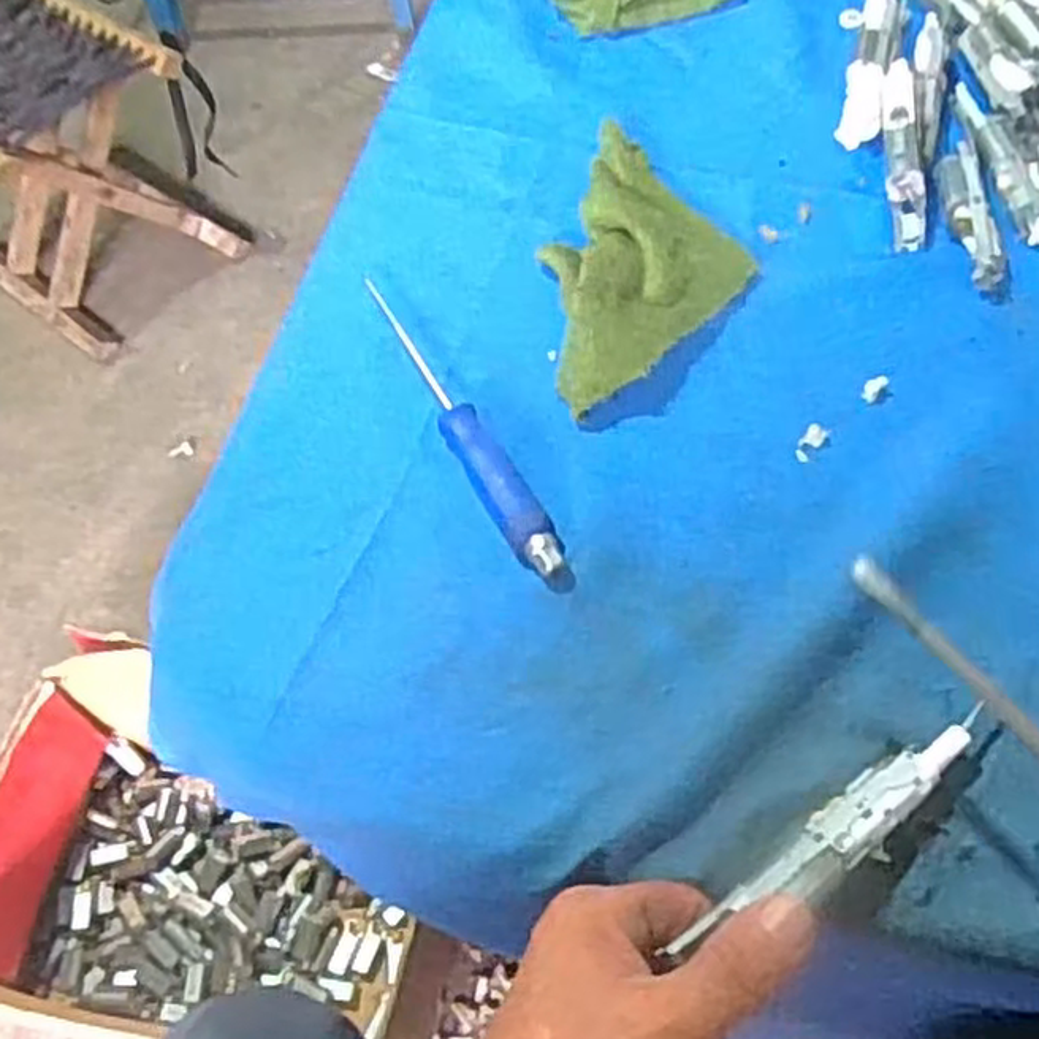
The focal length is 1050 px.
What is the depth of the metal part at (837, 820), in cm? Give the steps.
Edge pixels: (658, 961), (980, 704)
Real size across the line of sight ≈ 13.7 cm
Apparent size = √((980 − 658)² + (961 − 704)²) = 412 px
Depth = focal length × real size ÷ apparent size = 1050 × 13.7 ÷ 412 = 34.9 cm
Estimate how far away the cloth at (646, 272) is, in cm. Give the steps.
Edge pixels: (568, 411), (738, 241)
Real size across the line of sight ≈ 11.5 cm
Apparent size = √((738 − 568)² + (411 − 241)²) = 240 px
Depth = focal length × real size ÷ apparent size = 1050 × 11.5 ÷ 240 = 50.3 cm
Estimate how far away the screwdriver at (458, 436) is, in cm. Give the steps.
Edge pixels: (365, 278), (571, 589)
Real size across the line of sight ≈ 16.5 cm
Apparent size = √((571 − 365)² + (589 − 278)²) = 373 px
Depth = focal length × real size ÷ apparent size = 1050 × 16.5 ÷ 373 = 46.4 cm
